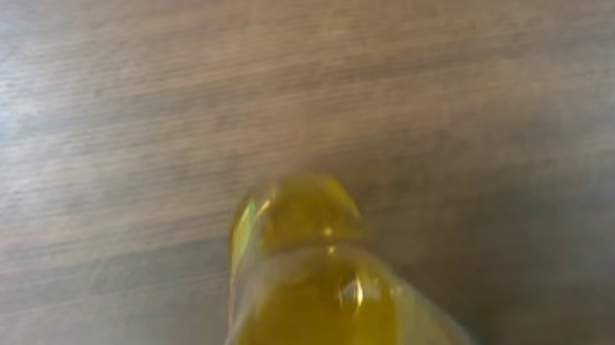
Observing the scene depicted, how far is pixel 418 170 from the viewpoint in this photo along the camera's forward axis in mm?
230

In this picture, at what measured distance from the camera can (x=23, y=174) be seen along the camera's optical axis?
0.229 metres

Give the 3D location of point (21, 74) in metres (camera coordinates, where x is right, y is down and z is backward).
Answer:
(-0.107, -0.037, -0.223)

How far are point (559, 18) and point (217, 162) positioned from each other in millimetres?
151

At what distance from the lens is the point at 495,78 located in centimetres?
22.5

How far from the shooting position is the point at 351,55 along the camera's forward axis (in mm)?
223

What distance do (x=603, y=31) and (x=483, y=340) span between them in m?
0.143

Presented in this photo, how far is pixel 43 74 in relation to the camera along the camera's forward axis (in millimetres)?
224

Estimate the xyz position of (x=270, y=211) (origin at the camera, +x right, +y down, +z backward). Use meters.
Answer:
(-0.014, 0.016, -0.225)

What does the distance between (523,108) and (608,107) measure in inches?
1.51

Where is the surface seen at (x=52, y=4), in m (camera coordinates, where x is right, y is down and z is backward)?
(-0.094, -0.062, -0.220)

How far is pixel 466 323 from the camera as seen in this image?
241 millimetres

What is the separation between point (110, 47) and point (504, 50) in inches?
6.07

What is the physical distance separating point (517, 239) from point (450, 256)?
1.21 inches

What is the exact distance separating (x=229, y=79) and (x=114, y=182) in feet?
0.201

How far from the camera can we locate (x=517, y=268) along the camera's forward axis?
0.238 meters

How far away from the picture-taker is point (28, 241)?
0.766 ft

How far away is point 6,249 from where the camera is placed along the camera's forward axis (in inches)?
9.20
